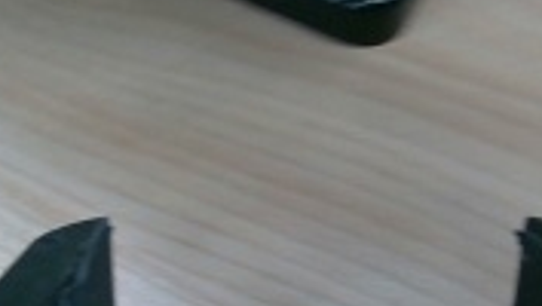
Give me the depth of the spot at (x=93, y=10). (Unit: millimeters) 172 mm
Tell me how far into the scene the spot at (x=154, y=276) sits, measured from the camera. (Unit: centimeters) 13.1 cm
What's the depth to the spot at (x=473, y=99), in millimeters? 158 mm
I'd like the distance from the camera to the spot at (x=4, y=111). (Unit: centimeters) 15.4 cm
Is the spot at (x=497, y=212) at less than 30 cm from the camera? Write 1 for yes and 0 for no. 1
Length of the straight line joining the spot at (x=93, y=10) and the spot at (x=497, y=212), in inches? 4.3 in
